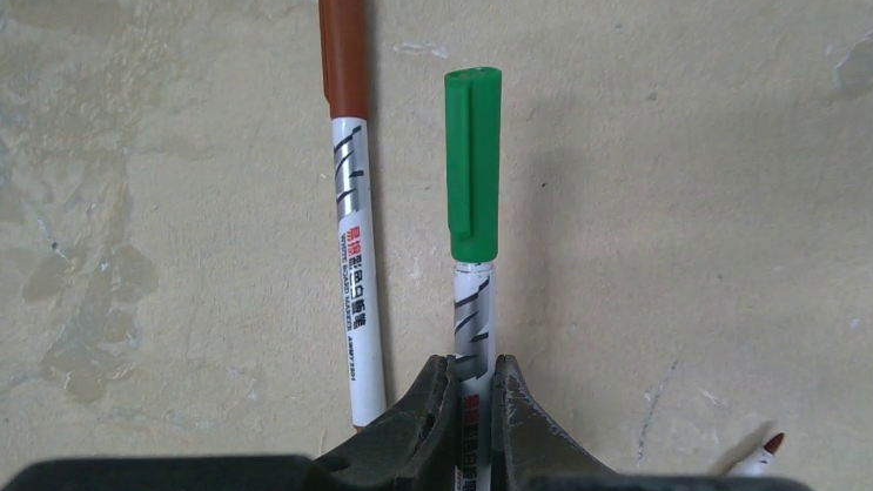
Estimate the cap near <471, 83>'s real width, not how big it looks in the image. Roughly is fine. Write numbers in words.
Answer: eleven millimetres
The cap near <471, 83>: how long? Roughly is fine. Write numbers in words.
Answer: forty-one millimetres
Which sits further from the lens, the cap near <471, 83> or the pen near <364, 360>?
Answer: the pen
